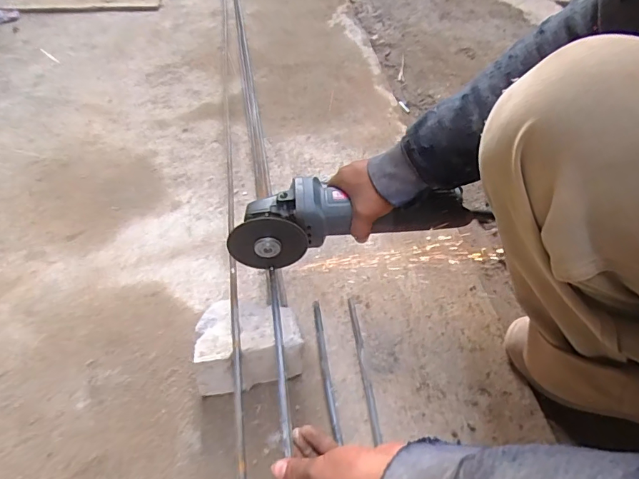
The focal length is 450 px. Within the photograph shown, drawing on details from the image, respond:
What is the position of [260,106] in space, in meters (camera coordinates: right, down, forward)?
(-0.120, -0.279, 0.947)

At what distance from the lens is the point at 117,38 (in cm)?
116.4

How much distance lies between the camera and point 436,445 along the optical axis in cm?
33.1

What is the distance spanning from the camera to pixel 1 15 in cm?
118.9

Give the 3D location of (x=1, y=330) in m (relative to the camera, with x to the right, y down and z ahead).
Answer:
(-0.372, 0.106, 0.568)

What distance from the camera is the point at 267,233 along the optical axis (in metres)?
0.494

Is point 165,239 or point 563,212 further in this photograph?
point 165,239

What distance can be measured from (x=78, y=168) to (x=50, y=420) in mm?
449

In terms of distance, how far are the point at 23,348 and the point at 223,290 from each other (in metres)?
0.229

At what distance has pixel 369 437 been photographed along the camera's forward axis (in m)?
0.479

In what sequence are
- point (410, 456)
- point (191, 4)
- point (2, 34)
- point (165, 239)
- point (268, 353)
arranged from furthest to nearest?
1. point (191, 4)
2. point (2, 34)
3. point (165, 239)
4. point (268, 353)
5. point (410, 456)

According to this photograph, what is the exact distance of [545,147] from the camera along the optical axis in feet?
0.832

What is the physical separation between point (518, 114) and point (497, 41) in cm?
113.9

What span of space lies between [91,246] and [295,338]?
14.28 inches

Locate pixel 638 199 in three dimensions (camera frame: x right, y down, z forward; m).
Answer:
(0.178, -0.022, 0.237)

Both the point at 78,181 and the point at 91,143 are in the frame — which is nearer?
the point at 78,181

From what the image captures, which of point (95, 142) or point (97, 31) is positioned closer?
point (95, 142)

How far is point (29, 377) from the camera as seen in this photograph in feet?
1.742

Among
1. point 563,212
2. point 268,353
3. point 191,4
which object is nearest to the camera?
point 563,212

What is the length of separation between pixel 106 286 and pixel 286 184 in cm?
31.6

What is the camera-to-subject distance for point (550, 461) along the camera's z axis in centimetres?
25.8

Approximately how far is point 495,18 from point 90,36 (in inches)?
44.84

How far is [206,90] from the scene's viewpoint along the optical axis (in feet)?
3.274
